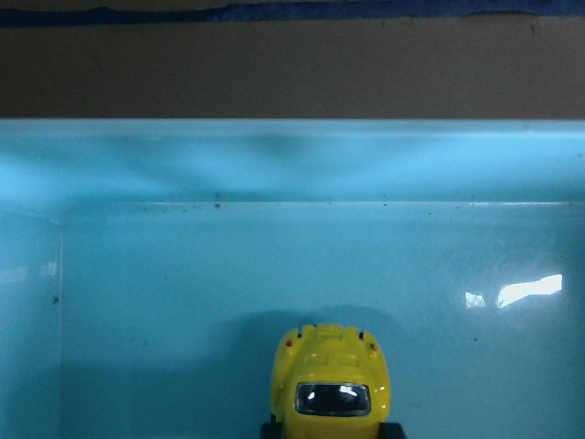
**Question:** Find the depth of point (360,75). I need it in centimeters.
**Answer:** 21.4 centimeters

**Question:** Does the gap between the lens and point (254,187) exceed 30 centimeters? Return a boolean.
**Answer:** false

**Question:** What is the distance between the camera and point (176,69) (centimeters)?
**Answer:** 21.2 centimeters

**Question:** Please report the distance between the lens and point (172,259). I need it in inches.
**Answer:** 8.0 inches

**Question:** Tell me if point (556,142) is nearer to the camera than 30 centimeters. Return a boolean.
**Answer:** true

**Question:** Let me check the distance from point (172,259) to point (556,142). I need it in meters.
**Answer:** 0.163 meters

